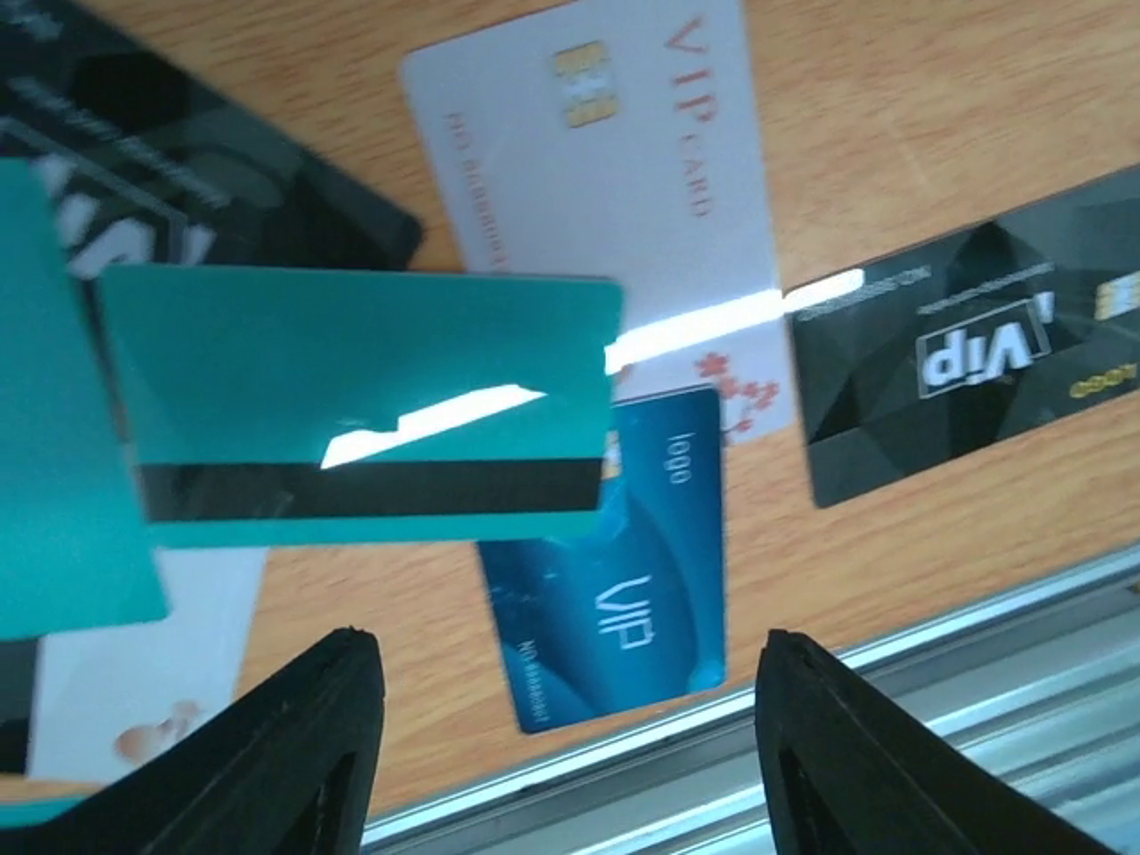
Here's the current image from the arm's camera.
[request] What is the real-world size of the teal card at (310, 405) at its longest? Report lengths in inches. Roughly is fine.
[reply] approximately 3 inches
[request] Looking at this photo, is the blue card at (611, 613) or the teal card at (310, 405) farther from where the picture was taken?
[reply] the blue card
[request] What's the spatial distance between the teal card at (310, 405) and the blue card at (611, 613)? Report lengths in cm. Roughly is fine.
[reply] approximately 8 centimetres
